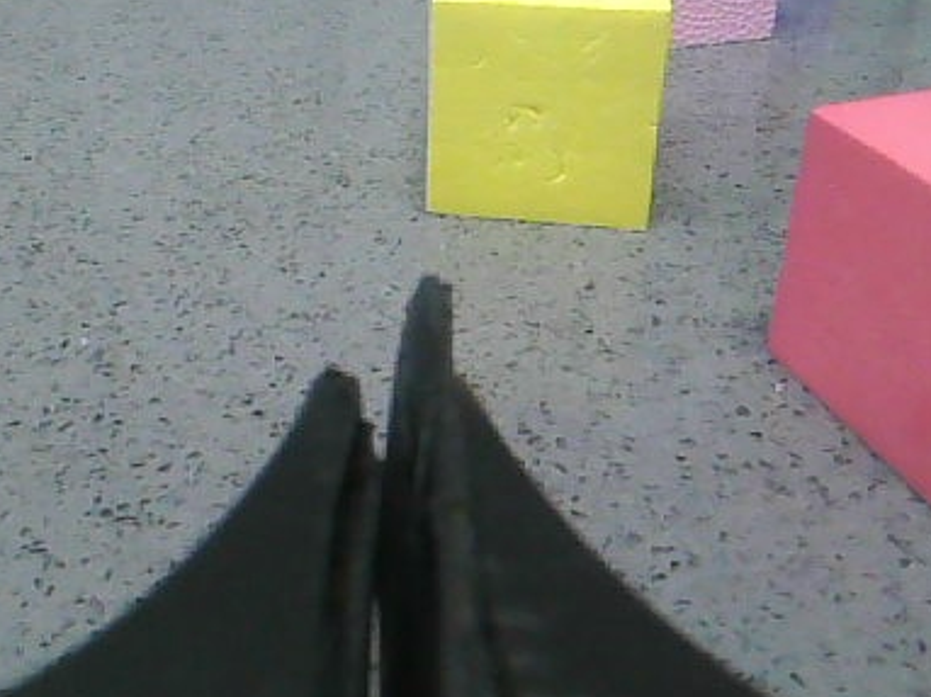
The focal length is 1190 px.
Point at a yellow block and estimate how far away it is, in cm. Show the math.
Pixel: (550, 30)
Endpoints: (430, 72), (663, 89)
Size in the image = sqrt((663 - 430)^2 + (89 - 72)^2) = 234 px
True size ≈ 5.9 cm
Distance from the camera = focal length * true size / size in the image = 1190 * 5.9 / 234 = 30.0 cm
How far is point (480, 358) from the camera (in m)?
0.265
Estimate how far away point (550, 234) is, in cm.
31.6
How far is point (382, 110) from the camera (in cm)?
39.2
